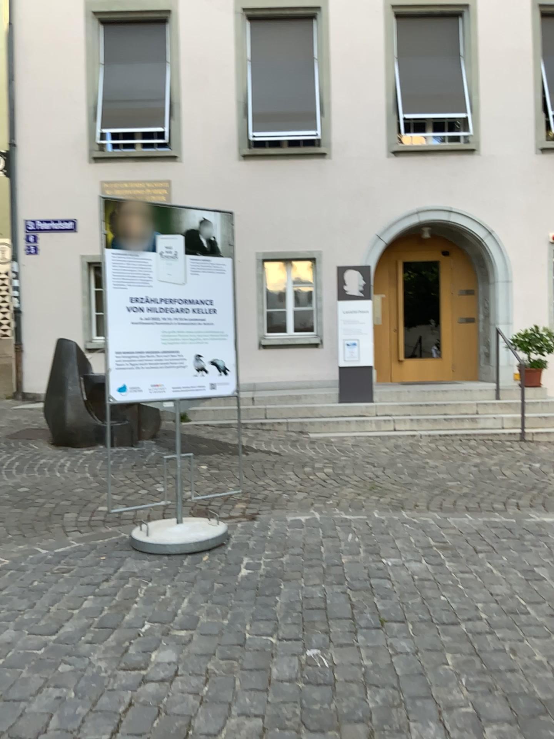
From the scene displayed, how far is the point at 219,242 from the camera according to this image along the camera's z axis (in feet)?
13.9

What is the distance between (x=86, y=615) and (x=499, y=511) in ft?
11.0

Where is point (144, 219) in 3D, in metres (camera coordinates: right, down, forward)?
(-0.86, -0.93, 4.02)

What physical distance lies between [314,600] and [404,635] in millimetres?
528

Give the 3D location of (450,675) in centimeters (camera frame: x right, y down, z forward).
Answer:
(67, 121, 238)

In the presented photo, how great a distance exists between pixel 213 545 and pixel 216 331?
1.41 metres

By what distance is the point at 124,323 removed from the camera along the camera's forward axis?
393cm

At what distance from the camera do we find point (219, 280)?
13.9ft

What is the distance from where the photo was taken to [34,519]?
4434mm

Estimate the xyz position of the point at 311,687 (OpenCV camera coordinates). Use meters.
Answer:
(0.13, 1.21, 2.29)

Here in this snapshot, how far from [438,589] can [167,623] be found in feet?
4.68

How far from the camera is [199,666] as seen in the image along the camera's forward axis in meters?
2.43

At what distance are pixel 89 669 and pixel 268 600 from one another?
3.20 ft

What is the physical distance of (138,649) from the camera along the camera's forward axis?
2564 mm

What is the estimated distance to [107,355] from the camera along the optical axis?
3922 millimetres

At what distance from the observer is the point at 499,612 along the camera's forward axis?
299cm

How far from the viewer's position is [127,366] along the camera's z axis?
3.93 metres
